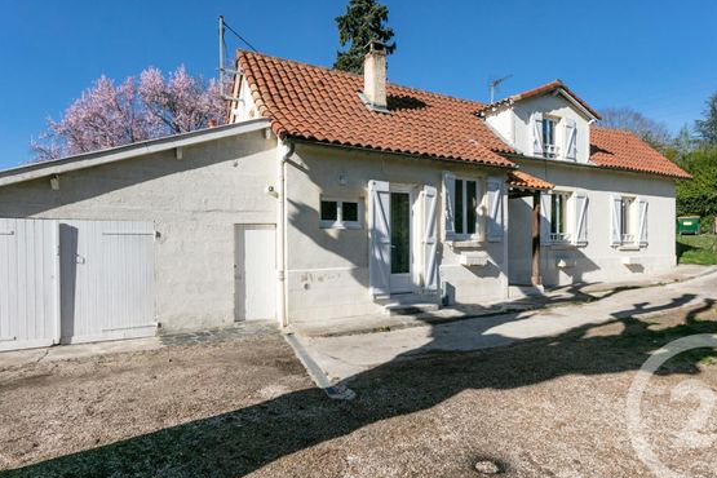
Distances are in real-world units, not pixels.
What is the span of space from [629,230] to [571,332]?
1040 cm

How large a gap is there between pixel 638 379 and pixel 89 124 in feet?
83.4

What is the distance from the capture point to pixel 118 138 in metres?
22.2

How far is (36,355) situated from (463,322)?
7.31 meters

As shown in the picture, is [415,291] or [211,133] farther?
[415,291]

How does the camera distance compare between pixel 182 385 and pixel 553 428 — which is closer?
pixel 553 428

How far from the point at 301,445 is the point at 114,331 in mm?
5190

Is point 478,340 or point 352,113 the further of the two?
point 352,113

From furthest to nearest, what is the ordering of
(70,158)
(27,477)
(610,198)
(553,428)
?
(610,198) → (70,158) → (553,428) → (27,477)

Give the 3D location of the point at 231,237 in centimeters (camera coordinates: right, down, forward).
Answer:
(-246, -4, 814)

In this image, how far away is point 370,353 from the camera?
6404 millimetres

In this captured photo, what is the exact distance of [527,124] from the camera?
1311cm

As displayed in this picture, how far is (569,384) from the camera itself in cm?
490

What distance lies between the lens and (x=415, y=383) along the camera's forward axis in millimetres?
5016

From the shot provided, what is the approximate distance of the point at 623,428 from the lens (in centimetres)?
382

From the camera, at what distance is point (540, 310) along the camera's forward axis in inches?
376

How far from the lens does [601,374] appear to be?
206 inches

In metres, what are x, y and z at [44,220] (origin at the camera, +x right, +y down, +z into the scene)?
(-5.03, -0.30, 6.64)

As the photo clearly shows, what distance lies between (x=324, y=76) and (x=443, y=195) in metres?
4.43

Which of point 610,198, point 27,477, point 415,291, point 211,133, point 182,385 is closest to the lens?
point 27,477

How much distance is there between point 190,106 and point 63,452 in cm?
2267

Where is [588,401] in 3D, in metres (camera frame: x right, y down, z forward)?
(2.35, 1.66, 4.43)

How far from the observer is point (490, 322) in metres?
8.55
